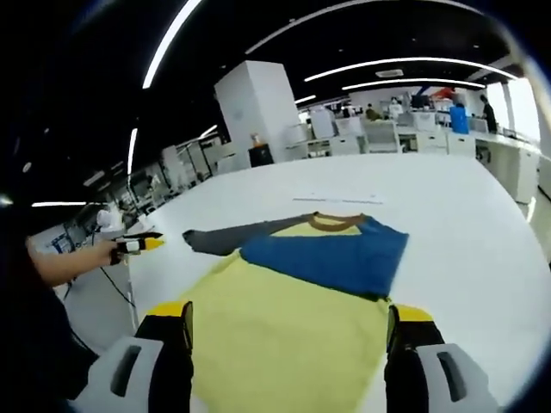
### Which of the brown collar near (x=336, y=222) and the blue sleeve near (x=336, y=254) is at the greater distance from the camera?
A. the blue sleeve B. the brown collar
B. the brown collar

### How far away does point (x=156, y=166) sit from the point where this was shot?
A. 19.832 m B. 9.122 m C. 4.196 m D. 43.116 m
C. 4.196 m

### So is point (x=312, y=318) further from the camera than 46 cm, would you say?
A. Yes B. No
B. No

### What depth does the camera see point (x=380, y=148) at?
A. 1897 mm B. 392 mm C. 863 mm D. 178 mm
A. 1897 mm

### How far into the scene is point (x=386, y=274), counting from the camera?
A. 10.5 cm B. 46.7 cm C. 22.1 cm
C. 22.1 cm

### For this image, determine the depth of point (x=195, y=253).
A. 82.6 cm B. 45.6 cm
B. 45.6 cm

